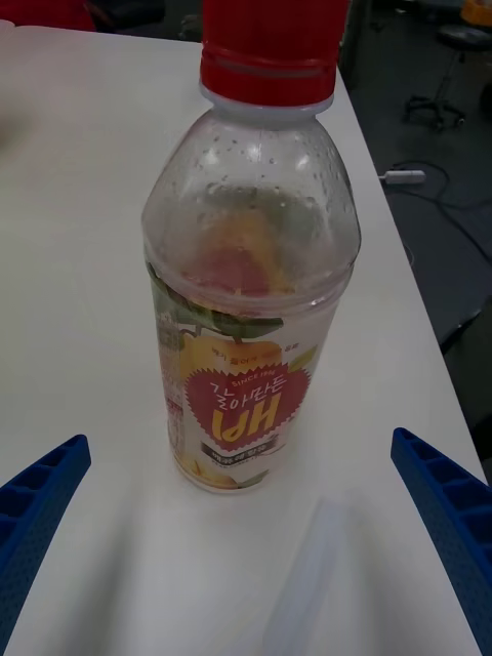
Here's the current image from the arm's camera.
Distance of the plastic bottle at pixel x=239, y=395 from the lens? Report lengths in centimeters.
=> approx. 14.5 centimeters
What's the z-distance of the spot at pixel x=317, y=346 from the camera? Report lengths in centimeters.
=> approx. 14.6 centimeters
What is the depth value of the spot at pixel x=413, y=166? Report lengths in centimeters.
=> approx. 228.3 centimeters
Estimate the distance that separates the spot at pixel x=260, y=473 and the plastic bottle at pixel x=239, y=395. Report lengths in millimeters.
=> approx. 83 millimeters
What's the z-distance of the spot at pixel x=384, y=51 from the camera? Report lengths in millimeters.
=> approx. 3541 millimeters
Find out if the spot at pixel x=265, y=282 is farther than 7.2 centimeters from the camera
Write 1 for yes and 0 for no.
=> 1
